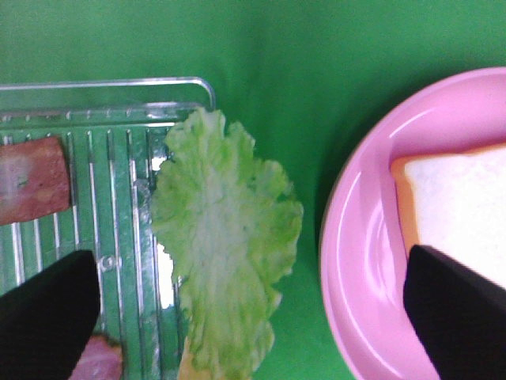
Would turning the camera right reduce the error in centring the bread slice located at 451,193?
[A] yes [B] no
Answer:
[A]
Suppose a pointer is wrongly resting on the lettuce leaf located at 227,211 instead of the bread slice located at 451,193. To fix it, should it slide right or left in the picture?
[A] left [B] right
Answer:
[B]
